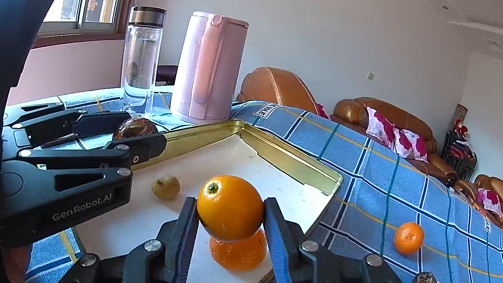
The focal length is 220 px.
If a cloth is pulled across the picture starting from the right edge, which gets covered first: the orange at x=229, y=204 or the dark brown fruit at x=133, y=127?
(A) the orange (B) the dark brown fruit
A
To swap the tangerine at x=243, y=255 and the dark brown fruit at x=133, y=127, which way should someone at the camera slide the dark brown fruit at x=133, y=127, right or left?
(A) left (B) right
B
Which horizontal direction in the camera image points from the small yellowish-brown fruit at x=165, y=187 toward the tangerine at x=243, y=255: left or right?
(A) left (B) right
B
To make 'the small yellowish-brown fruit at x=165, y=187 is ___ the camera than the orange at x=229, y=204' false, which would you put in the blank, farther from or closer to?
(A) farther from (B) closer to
B
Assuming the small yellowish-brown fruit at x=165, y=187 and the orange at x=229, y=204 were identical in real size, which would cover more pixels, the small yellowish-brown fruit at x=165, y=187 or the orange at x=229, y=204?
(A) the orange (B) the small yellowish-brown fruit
A
